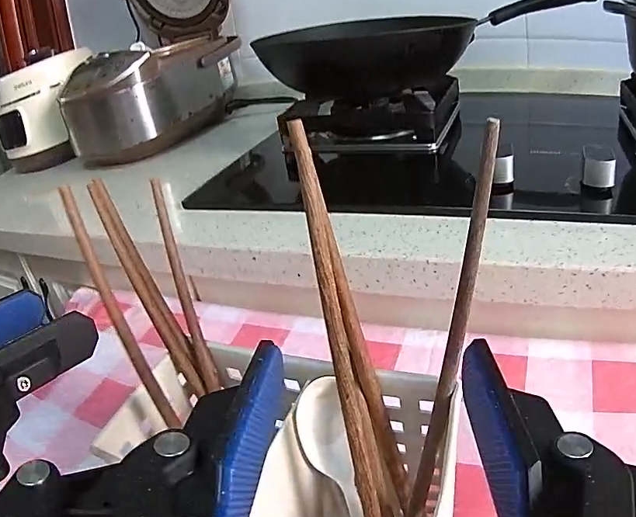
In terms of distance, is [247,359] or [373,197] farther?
[373,197]

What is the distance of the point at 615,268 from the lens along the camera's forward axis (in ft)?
1.022

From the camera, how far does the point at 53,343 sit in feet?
0.510

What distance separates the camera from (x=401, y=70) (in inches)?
20.60

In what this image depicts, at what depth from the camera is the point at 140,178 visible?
2.271 ft

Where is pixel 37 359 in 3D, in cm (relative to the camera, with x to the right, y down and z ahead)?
(-10.0, 3.6, 14.7)

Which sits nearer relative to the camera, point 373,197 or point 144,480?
point 144,480

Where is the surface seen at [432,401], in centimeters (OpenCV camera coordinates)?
(4.9, 6.4, 20.1)

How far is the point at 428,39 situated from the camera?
486mm

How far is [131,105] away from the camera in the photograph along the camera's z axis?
2.349ft

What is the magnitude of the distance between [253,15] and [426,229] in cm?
75.4

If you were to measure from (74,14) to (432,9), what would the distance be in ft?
3.261

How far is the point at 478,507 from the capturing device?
27.6cm

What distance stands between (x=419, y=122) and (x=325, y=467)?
1.454 ft

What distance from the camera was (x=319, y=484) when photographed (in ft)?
0.747

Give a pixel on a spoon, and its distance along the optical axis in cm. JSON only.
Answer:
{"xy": [317, 454], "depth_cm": 22.0}

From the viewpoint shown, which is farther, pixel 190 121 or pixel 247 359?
pixel 190 121

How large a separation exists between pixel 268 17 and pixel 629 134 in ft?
2.440
